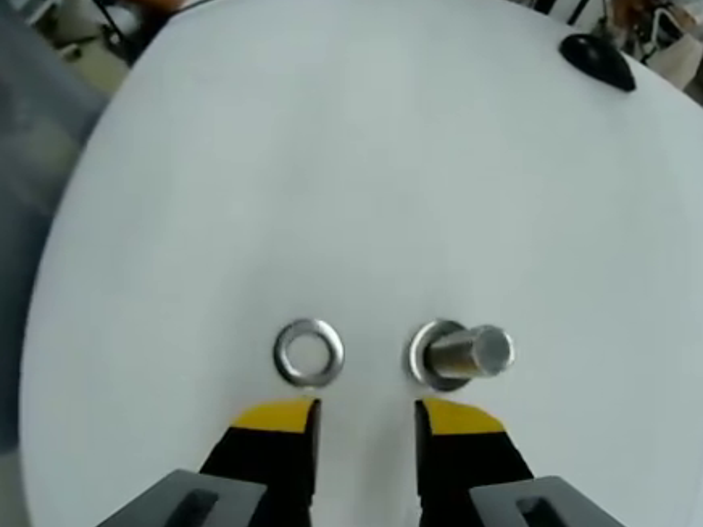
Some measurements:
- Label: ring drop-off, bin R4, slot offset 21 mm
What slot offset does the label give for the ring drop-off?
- 21 mm
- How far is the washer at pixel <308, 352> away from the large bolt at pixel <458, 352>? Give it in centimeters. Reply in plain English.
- The vector from the washer at pixel <308, 352> to the large bolt at pixel <458, 352> has a length of 7.8 centimeters.
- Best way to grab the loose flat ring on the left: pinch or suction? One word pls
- Pinch
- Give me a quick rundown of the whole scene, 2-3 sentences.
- A two-jaw gripper with yellow-marked black fingertips is open over a white table with a curved edge. Near the tips are a flat metal ring on the left and an upright metal pin with a ring around its base on the right. A black rounded object sits near the far right edge, with some blurry clutter beyond the table.
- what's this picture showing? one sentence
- An open gripper above a white table, with a metal ring and a metal pin standing in a second ring just ahead of its fingertips.
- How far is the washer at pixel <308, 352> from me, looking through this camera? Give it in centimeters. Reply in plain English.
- In camera coordinates, the washer at pixel <308, 352> has a depth of 16.7 centimeters.
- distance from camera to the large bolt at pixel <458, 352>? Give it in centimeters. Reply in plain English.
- The large bolt at pixel <458, 352> lies at roughly 11.9 centimeters from the camera.
